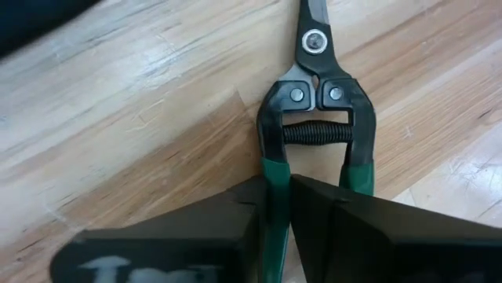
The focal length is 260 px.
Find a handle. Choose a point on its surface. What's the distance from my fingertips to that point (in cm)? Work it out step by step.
Where the fingertips would meet: pixel (276, 188), depth: about 11.0 cm
Handle: pixel (356, 174), depth: about 9.7 cm
Ahead = object depth - fingertip depth = 9.7 - 11.0 = -1.3 cm
Right of the fingertips: about 3.0 cm
Down from the fingertips: about -0.8 cm
Straight-line distance = sqrt(ahead^2 + right^2 + down^2) = sqrt((-1.3)^2 + 3.0^2 + (-0.8)^2) = 3.4 cm
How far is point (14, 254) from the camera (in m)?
0.082
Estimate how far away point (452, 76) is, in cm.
12.7
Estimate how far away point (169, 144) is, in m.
0.092
